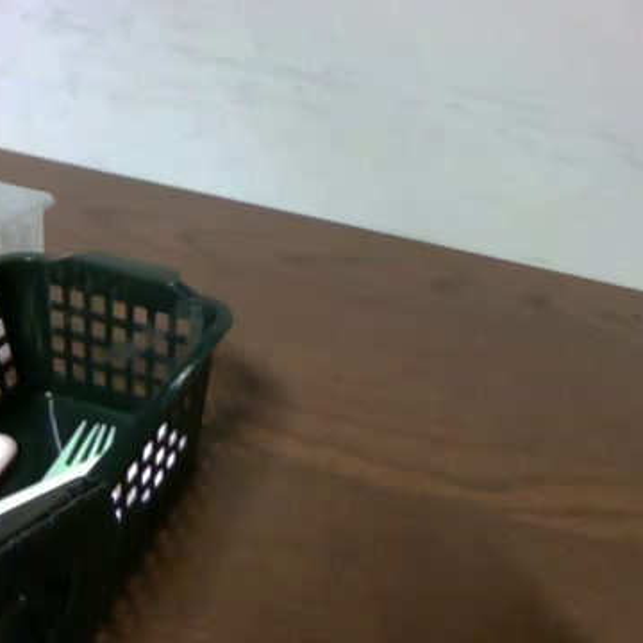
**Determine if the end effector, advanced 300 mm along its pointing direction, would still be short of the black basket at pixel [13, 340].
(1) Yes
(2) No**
2

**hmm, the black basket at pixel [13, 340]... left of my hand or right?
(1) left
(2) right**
1

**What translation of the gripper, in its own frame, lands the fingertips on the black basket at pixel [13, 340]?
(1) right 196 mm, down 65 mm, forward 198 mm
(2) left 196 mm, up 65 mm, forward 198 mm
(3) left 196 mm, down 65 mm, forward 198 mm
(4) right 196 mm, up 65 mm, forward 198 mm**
3

